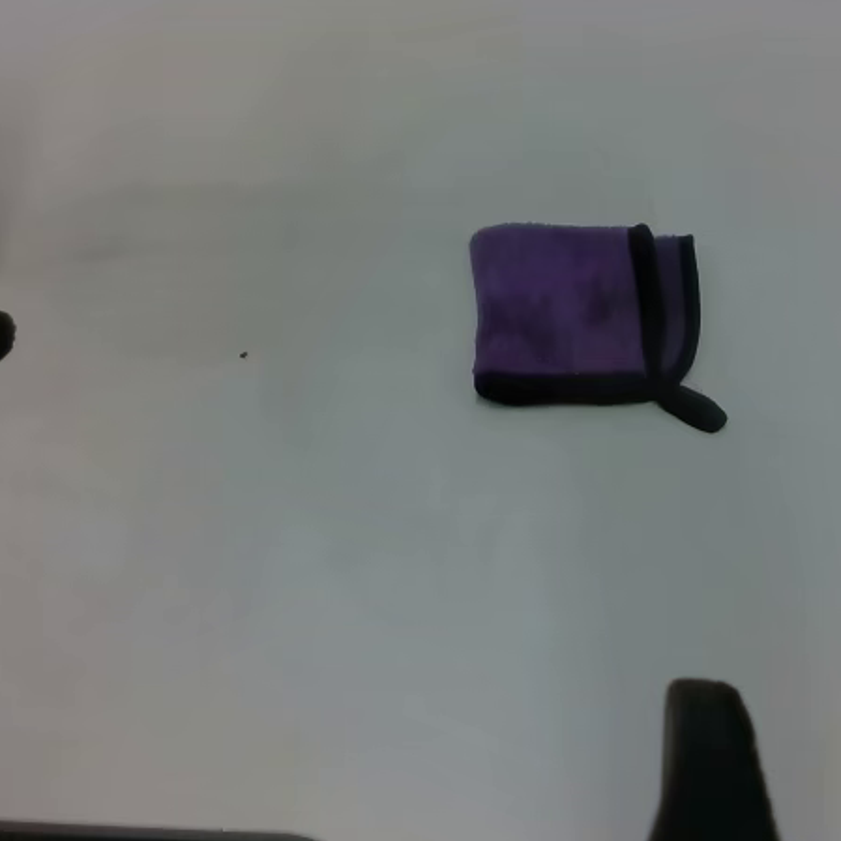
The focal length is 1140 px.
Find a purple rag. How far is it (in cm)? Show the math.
Location: (587, 308)
Edges: (478, 328), (699, 328)
Apparent size = 699 − 478 = 221 px
Actual size ≈ 11.5 cm
Distance = focal length × actual size / apparent size = 1140 × 11.5 / 221 = 59.3 cm
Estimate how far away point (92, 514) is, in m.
0.544
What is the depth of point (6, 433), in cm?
57.0
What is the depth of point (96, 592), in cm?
52.2
